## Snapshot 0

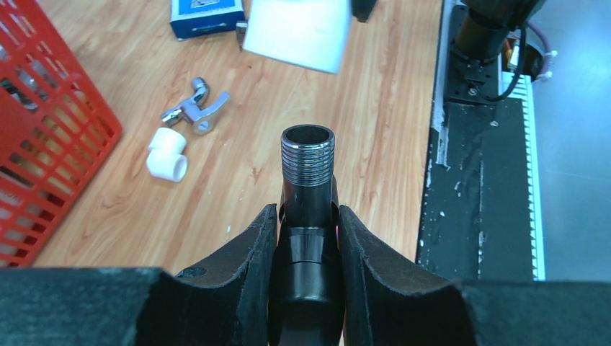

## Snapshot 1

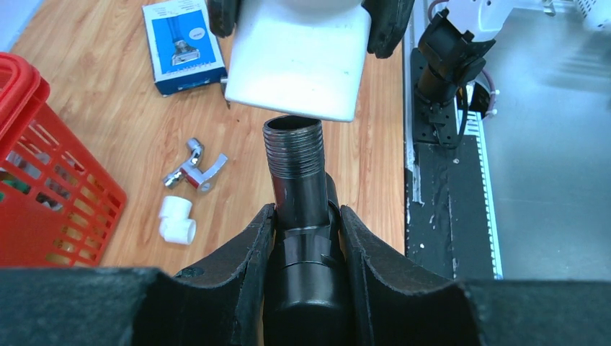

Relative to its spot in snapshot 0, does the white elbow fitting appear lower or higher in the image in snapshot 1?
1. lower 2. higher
1. lower
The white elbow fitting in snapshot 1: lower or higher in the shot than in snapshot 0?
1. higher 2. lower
2. lower
